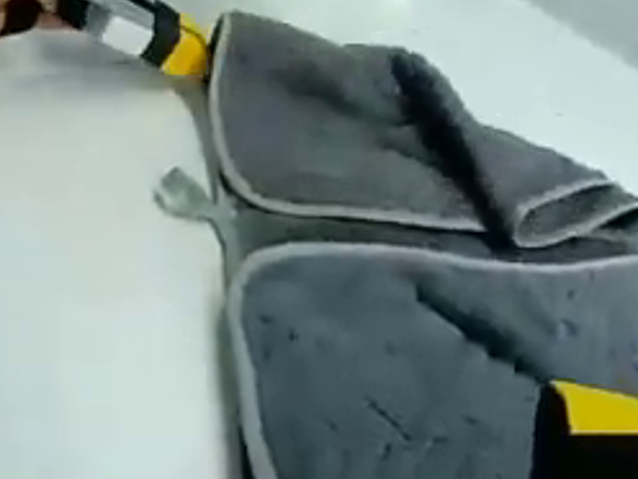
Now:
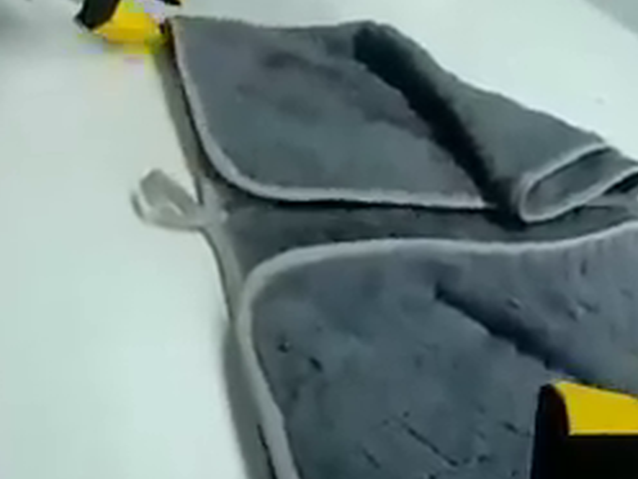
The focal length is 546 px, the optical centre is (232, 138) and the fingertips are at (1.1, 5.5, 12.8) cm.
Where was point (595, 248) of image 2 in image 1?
[587, 276]
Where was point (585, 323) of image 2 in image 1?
[565, 340]
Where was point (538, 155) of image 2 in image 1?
[538, 187]
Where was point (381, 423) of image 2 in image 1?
[347, 396]
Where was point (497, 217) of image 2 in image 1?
[491, 240]
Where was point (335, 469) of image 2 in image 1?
[296, 427]
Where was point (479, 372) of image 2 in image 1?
[448, 367]
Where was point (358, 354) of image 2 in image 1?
[336, 336]
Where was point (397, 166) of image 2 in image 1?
[400, 187]
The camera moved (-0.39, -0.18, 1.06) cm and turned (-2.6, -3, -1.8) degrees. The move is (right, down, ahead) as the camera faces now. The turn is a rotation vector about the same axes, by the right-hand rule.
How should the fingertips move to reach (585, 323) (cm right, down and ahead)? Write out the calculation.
Match in image 1: (565, 340)
Lens distortion: too large to triangulate
Depth ~ 21.7 cm
Right of the camera ~ 17.4 cm
Down from the camera ~ 9.1 cm
From the fingertips = (right, down, depth) - fingertips = (17.4, 9.1, 21.7) - (1.1, 5.5, 12.8) = (16.3, 3.6, 8.9) cm
Between the fingers? no
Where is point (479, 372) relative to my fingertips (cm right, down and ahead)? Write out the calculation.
Match in image 1: (448, 367)
Lens distortion: too large to triangulate
Depth ~ 19.0 cm
Right of the camera ~ 10.0 cm
Down from the camera ~ 9.5 cm
From the fingertips = (right, down, depth) - fingertips = (10.0, 9.5, 19.0) - (1.1, 5.5, 12.8) = (8.9, 4.0, 6.2) cm
Between the fingers? no
